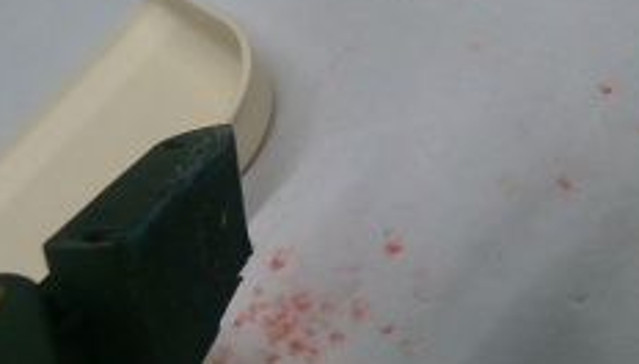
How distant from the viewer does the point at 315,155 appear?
17.7 centimetres

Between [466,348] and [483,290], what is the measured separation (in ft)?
0.05

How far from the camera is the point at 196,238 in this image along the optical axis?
9.4cm

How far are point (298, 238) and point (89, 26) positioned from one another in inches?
5.87

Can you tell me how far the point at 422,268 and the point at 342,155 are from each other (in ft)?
0.14

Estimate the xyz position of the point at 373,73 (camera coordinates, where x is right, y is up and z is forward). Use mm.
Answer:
(17, 33, 183)

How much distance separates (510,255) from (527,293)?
0.01 metres

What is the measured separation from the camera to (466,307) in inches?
5.33

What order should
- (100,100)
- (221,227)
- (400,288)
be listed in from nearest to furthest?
(221,227)
(400,288)
(100,100)

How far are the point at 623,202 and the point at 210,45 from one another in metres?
0.14

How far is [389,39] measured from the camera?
187 millimetres

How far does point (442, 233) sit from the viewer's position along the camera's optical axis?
0.15m

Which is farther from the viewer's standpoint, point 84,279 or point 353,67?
point 353,67

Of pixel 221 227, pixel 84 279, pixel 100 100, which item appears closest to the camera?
pixel 84 279

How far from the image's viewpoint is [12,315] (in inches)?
2.92

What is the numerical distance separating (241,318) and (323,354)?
0.03 m

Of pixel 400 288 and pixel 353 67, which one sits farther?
pixel 353 67

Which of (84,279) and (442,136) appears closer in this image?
(84,279)

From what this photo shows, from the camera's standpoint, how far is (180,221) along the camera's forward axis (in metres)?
0.09

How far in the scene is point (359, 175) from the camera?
167mm

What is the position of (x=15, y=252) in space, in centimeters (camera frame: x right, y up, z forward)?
(-9.5, -2.3, 20.8)

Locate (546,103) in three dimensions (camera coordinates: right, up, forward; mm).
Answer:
(60, 21, 152)

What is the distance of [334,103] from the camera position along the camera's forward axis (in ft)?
0.60
